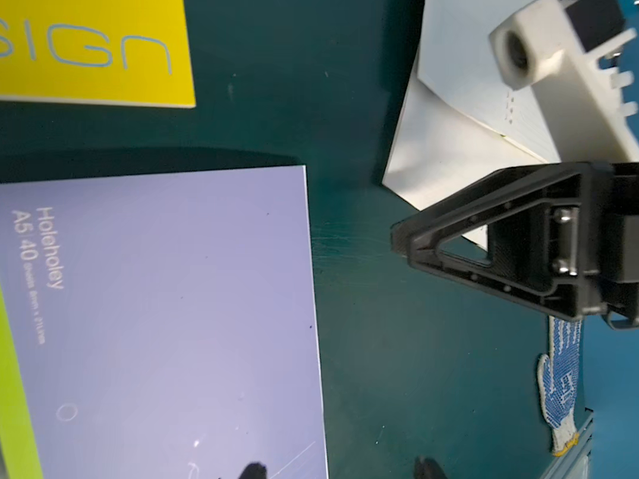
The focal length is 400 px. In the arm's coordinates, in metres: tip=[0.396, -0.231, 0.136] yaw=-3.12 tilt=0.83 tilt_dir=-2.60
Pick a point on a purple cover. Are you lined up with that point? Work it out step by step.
Purple cover: pixel (161, 337)
Going straight down, the gripper lands at: (165, 336)
Error right in the picture: about -0.001 m
Error up in the picture: about 0.000 m
Picture right, in the arm's axes = (cos(yaw), sin(yaw)) = (cos(-3.12), sin(-3.12)) = (-1.000, -0.022)
Picture up, in the arm's axes = (-sin(yaw), cos(yaw)) = (0.022, -1.000)
Move = error right * picture right + error up * picture up = -0.001 * (-1.000, -0.022) + 0.000 * (0.022, -1.000) = (0.001, 0.000) m
New position = tip + move = (0.396, -0.231) + (0.001, 0.000) = (0.397, -0.231) m
Length of the move = sqrt(0.001^2 + 0.000^2) = 0.001 m
Lined up (within 0.02 m)? 0.001 < 0.02, so yes
